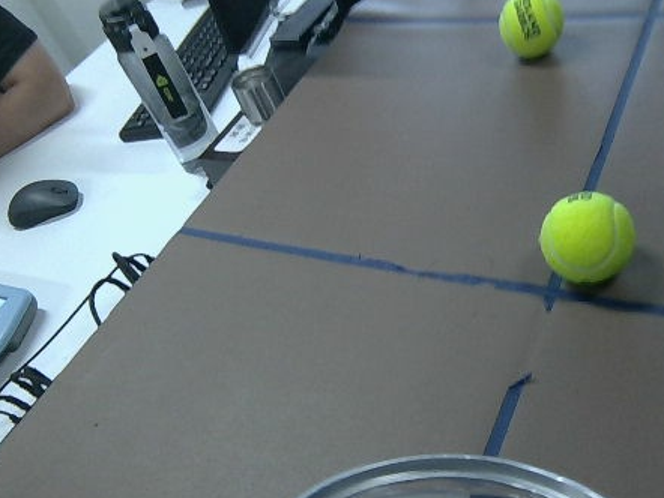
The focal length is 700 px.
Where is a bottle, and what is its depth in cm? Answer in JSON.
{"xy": [152, 66], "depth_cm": 87.3}
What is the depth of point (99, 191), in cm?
101.9
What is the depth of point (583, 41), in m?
0.79
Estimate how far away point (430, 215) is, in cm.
65.2
